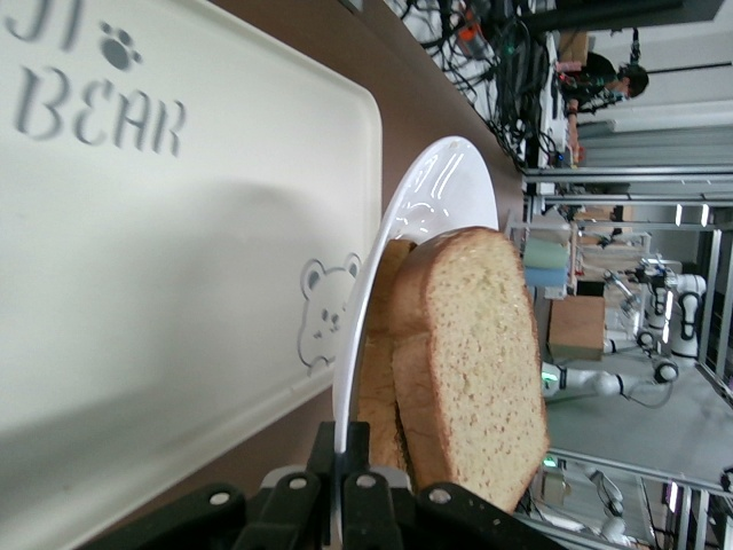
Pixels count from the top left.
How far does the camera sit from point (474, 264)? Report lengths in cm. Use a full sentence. The estimated depth of point (474, 264) from the camera is 19.2 cm.
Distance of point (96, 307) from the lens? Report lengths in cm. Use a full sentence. The distance from the camera to point (96, 307) comes out to 21.1 cm.
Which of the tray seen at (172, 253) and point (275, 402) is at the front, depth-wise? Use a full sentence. Of the tray seen at (172, 253) and point (275, 402), the one in front from the camera's view is the tray seen at (172, 253).
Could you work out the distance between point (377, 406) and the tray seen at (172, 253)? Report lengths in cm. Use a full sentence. The distance of point (377, 406) from the tray seen at (172, 253) is about 15.0 cm.
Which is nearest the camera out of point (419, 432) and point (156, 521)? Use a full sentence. Between point (156, 521) and point (419, 432), the nearer to the camera turns out to be point (156, 521).
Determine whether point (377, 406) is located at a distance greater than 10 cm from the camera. Yes.
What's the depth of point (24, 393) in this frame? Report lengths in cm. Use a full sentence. The photo places point (24, 393) at a depth of 18.6 cm.
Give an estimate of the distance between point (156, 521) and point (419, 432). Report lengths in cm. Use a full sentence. As the crow flies, point (156, 521) to point (419, 432) is 9.4 cm.
